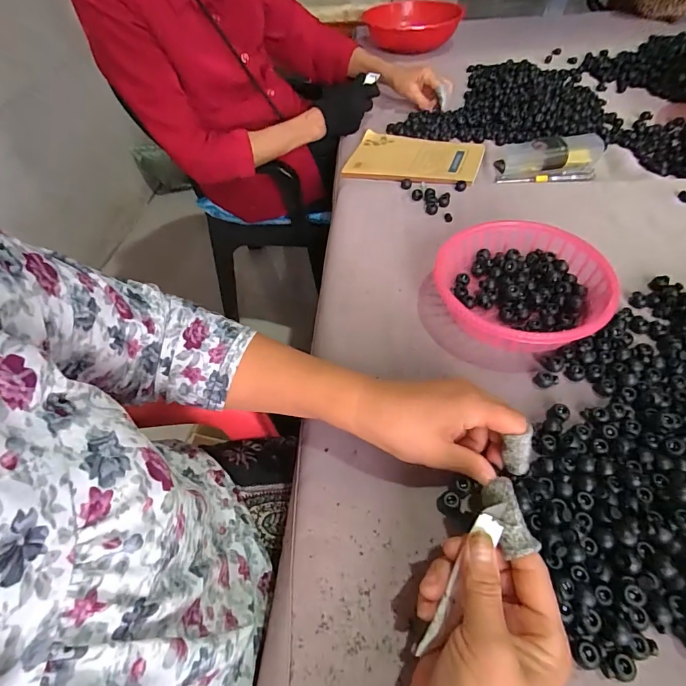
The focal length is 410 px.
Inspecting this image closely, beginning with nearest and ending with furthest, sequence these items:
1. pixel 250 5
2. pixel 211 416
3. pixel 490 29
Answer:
pixel 211 416 < pixel 250 5 < pixel 490 29

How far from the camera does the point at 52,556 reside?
18.2 centimetres

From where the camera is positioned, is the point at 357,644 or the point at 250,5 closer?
the point at 357,644

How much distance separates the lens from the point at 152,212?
175.8cm

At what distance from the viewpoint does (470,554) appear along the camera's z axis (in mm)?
240

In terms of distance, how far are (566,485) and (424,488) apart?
4.26 inches

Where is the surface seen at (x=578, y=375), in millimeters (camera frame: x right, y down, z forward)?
(222, 31, 387)

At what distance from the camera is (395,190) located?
616 mm

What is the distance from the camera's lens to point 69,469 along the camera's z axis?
205 millimetres

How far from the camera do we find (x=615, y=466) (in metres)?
0.329

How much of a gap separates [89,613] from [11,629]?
0.029 metres

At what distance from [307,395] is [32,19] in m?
1.598

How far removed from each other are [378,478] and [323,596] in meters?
0.095

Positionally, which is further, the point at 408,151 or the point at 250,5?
the point at 250,5

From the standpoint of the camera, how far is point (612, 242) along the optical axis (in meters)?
0.506

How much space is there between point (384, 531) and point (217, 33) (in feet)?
2.797

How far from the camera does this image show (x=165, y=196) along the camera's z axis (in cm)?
173.5

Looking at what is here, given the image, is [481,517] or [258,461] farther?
[258,461]

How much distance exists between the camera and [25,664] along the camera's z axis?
0.537 feet

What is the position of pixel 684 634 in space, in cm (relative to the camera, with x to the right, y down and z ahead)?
(21.7, 18.6, 26.2)

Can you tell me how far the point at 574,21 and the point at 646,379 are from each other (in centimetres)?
127.0

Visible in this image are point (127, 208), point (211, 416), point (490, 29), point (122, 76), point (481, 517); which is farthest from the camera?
point (127, 208)

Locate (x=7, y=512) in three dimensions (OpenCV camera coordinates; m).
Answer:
(-0.142, 0.072, 0.175)
